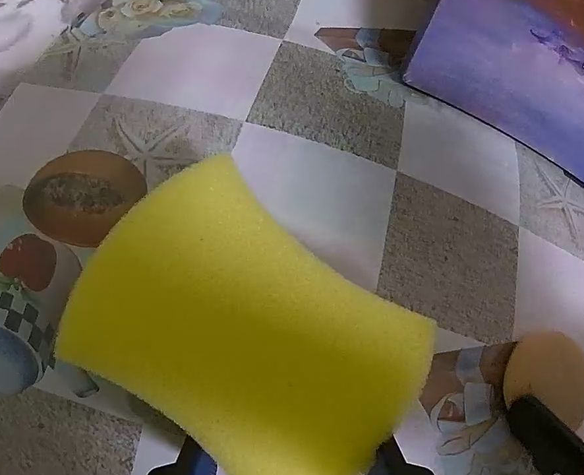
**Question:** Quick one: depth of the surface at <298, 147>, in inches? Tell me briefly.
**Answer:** The depth of the surface at <298, 147> is 6.5 inches.

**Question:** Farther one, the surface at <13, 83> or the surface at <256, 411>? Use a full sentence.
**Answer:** Of the surface at <13, 83> and the surface at <256, 411>, the one farther from the camera is the surface at <13, 83>.

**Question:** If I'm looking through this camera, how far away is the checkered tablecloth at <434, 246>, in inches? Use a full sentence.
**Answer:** From the viewpoint of this photo, the checkered tablecloth at <434, 246> is 6.2 inches away.

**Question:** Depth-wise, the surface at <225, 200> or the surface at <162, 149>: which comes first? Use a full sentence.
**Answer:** Out of the surface at <225, 200> and the surface at <162, 149>, closest to the camera is the surface at <225, 200>.

